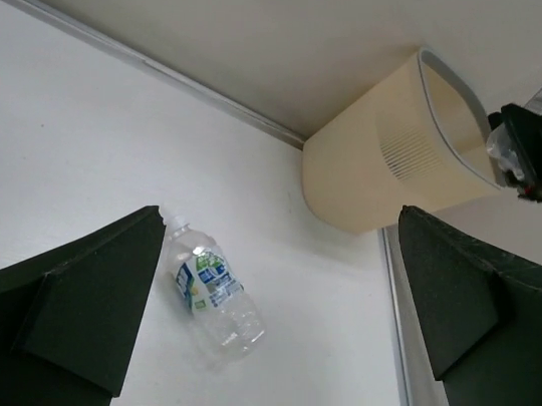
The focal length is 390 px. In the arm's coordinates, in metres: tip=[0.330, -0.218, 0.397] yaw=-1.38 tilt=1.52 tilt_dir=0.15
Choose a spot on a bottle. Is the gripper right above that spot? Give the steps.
Bottle: at (224, 310)
Spot straight below the gripper: (29, 356)
Offset right in the image ≈ 0.181 m
Offset up in the image ≈ 0.066 m
Image right, in the arm's axes = (cos(yaw), sin(yaw)) = (cos(-1.38), sin(-1.38)) = (0.190, -0.982)
Image up, in the arm's axes = (-sin(yaw), cos(yaw)) = (0.982, 0.190)
Move = offset right × image right + offset up × image up = 0.181 × (0.190, -0.982) + 0.066 × (0.982, 0.190) = (0.099, -0.165) m
Goal = tip + move = (0.330, -0.218) + (0.099, -0.165) = (0.429, -0.383) m
Length of the move = √(0.099² + (-0.165)²) = 0.192 m
Lined up (within 0.02 m)? 0.192 ≥ 0.02, so no
